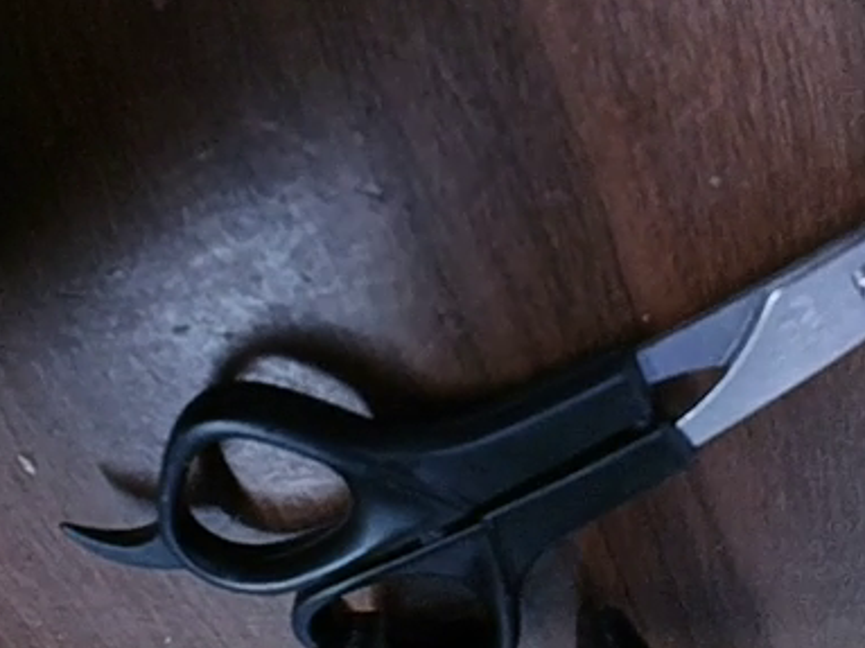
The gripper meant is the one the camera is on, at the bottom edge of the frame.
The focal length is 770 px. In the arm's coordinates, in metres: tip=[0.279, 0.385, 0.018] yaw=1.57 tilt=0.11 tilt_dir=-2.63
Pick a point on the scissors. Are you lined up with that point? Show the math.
Scissors: pixel (464, 497)
Spot straight below the gripper: (480, 634)
Error right in the picture ≈ -0.001 m
Error up in the picture ≈ 0.026 m
Picture right, in the arm's axes = (cos(yaw), sin(yaw)) = (cos(1.57), sin(1.57)) = (0.001, 1.000)
Picture up, in the arm's axes = (-sin(yaw), cos(yaw)) = (-1.000, 0.001)
Move = error right × picture right + error up × picture up = -0.001 × (0.001, 1.000) + 0.026 × (-1.000, 0.001) = (-0.026, -0.001) m
New position = tip + move = (0.279, 0.385) + (-0.026, -0.001) = (0.253, 0.384) m
Distance to move = √((-0.026)² + (-0.001)²) = 0.026 m
Lined up (within 0.02 m)? 0.026 ≥ 0.02, so no
